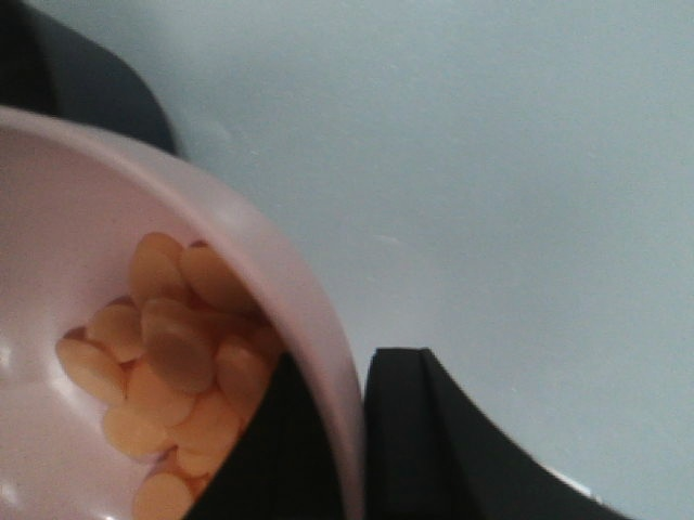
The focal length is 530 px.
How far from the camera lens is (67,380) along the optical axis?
156 millimetres

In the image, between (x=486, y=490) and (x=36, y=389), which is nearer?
(x=486, y=490)

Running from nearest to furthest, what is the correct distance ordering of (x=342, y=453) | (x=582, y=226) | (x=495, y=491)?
(x=495, y=491), (x=342, y=453), (x=582, y=226)

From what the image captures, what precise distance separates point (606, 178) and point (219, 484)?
8.16 inches

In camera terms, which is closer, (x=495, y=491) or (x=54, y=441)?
(x=495, y=491)

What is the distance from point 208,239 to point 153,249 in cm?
6.8

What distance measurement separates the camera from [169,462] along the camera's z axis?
0.152 m

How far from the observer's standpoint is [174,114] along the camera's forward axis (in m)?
0.281

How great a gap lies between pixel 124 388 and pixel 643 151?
0.217 m

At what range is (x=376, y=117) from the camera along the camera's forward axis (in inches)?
10.06

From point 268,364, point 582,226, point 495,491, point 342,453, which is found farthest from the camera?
point 582,226

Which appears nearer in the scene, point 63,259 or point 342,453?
point 342,453

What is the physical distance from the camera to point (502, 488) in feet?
0.236

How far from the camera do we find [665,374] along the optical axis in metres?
0.218

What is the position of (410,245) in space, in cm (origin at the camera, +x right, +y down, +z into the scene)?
(3.1, -0.1, 24.7)

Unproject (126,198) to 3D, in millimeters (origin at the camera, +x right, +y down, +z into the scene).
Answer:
(-52, -12, 128)

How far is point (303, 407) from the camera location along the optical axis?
0.326ft

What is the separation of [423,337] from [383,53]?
0.444 ft

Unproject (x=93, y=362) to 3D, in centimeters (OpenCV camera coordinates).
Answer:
(-7.0, 3.2, 15.0)

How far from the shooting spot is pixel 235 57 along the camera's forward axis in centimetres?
27.4

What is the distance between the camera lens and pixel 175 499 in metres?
0.146

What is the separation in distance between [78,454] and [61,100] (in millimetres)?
120

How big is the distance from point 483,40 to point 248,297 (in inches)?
7.03
